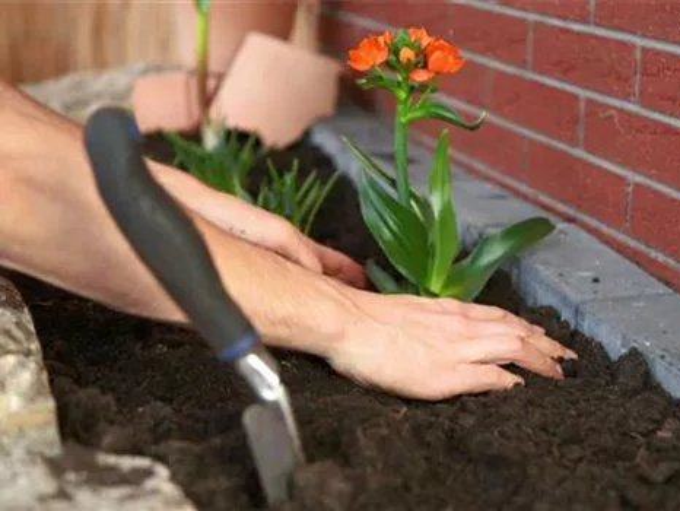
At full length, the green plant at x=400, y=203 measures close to 0.3 m.
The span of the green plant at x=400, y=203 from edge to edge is 0.2 m.
